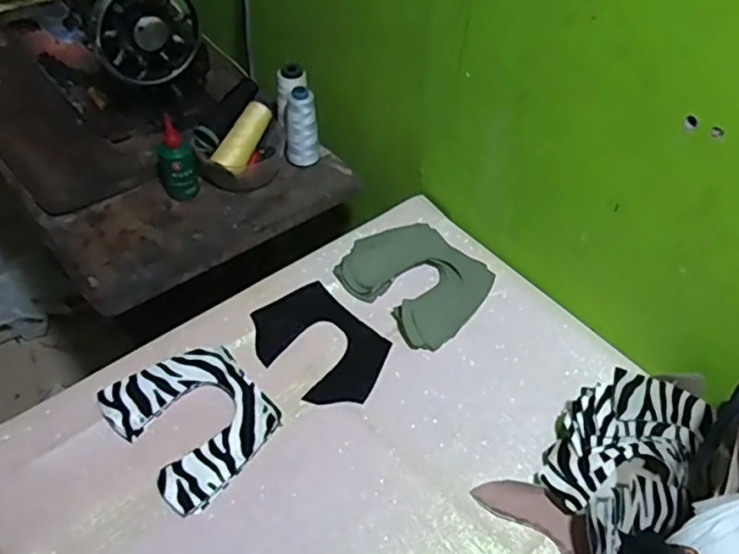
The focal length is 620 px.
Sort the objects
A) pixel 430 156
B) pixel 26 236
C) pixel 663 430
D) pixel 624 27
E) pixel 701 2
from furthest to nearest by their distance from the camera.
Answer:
1. pixel 26 236
2. pixel 430 156
3. pixel 663 430
4. pixel 624 27
5. pixel 701 2

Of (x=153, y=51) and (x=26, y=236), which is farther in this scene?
(x=26, y=236)

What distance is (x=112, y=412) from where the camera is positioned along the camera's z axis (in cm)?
63.1

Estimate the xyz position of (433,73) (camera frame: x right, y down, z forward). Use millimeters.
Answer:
(78, -244, 746)

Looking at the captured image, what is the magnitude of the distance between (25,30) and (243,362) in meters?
0.746

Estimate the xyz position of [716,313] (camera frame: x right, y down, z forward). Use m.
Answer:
(0.339, 0.036, 0.585)

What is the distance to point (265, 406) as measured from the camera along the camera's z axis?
0.646 meters

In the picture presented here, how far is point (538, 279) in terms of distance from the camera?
2.586ft

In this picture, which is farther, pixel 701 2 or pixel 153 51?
pixel 153 51

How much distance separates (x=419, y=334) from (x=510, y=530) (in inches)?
9.01

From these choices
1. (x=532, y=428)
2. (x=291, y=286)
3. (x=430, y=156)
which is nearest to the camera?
(x=532, y=428)

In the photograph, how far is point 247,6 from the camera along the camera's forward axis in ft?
3.075

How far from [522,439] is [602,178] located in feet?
0.925

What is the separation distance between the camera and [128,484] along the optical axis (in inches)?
23.33

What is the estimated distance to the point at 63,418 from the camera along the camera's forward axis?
63.1cm

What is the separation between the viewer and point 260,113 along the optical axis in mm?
853

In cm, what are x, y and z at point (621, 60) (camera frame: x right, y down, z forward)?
(22.7, -19.4, 54.5)

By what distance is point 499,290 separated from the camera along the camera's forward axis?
76.3 cm

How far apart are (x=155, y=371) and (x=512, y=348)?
15.25 inches

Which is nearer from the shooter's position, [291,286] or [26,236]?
[291,286]

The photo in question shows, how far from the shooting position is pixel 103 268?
2.538ft

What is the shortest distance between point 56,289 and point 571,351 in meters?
1.278

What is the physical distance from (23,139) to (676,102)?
2.702 feet
